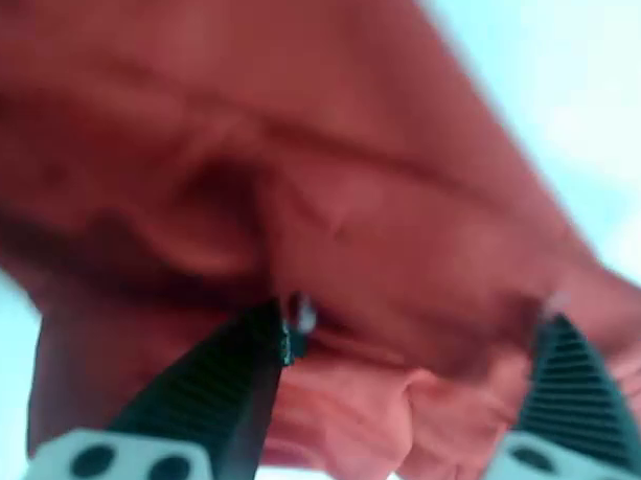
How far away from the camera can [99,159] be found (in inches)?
4.98

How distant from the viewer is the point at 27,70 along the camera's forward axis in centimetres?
11.8

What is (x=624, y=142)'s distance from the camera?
0.142 m

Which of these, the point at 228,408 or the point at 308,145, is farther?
the point at 308,145

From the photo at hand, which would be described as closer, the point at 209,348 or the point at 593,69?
the point at 209,348

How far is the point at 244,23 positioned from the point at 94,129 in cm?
4.7

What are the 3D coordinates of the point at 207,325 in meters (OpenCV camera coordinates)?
(-0.033, 0.025, 0.140)

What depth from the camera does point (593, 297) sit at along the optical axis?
0.136 meters

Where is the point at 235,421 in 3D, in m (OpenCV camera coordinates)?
(-0.016, 0.034, 0.087)

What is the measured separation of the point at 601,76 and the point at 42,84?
0.499 feet

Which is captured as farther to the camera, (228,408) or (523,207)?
(523,207)

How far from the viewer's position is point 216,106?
12.4cm

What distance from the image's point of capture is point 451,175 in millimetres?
127

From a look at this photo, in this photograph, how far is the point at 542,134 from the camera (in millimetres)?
141

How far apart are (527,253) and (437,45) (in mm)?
62

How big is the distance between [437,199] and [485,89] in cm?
3.6

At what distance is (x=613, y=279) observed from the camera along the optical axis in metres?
0.135

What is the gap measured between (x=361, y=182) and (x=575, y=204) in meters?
0.073

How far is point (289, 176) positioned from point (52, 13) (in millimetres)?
69

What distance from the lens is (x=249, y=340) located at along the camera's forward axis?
0.369ft

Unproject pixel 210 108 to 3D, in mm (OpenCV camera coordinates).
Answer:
(-29, -35, 125)
